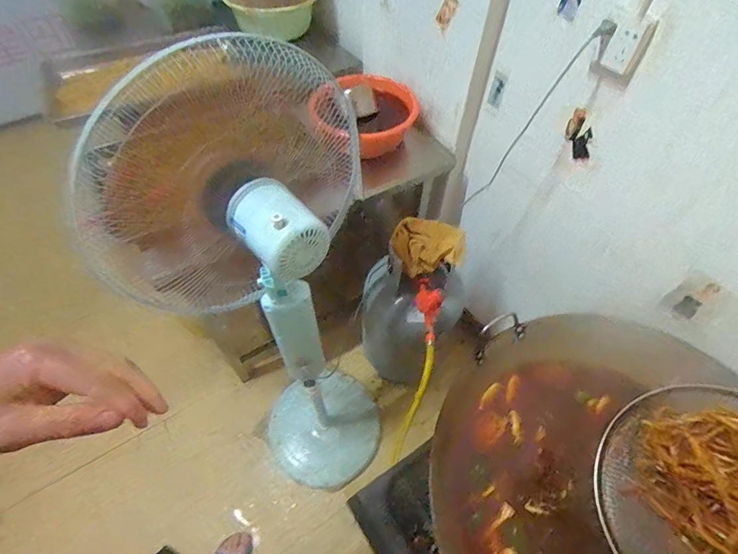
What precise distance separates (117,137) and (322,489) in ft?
3.79

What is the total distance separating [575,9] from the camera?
672mm

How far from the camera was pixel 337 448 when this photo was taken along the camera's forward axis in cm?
130.9

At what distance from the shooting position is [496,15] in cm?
79.1

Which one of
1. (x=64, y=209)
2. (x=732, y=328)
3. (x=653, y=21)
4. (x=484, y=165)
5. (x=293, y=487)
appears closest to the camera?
(x=64, y=209)

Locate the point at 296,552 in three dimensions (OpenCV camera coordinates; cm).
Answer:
(-21.0, 80.3, 115.3)

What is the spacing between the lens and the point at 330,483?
1264 millimetres

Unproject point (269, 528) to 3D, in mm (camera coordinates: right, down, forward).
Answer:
(-299, 753, 1183)

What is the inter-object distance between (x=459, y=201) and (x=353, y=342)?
0.66 m

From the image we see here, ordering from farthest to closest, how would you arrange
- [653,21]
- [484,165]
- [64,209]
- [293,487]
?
[293,487] → [484,165] → [653,21] → [64,209]

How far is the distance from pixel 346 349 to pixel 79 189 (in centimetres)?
111.5

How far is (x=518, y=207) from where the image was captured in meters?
1.05

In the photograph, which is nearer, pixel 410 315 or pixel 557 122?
pixel 557 122

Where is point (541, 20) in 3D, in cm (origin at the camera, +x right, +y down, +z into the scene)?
(32.5, -48.1, 74.2)

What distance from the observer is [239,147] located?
0.71 meters

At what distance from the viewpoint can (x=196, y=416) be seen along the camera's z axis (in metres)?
1.37

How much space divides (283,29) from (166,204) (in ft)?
2.36

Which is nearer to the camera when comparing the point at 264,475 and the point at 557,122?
the point at 557,122

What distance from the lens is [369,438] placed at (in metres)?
1.32

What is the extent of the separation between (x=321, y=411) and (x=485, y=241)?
0.78 meters

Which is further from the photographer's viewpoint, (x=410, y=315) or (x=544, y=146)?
(x=410, y=315)

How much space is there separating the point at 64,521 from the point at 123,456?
0.673 feet

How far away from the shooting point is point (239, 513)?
1190 millimetres
